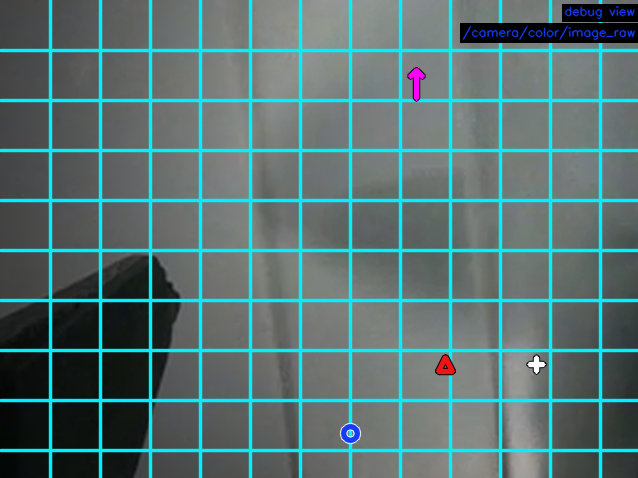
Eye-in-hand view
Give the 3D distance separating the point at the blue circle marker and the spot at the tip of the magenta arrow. approximately 7 centimetres
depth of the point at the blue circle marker approximately 17 centimetres
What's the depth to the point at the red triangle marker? approximately 15 centimetres
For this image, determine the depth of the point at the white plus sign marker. approximately 14 centimetres
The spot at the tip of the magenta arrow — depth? approximately 14 centimetres
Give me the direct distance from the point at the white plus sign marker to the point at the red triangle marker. approximately 2 centimetres
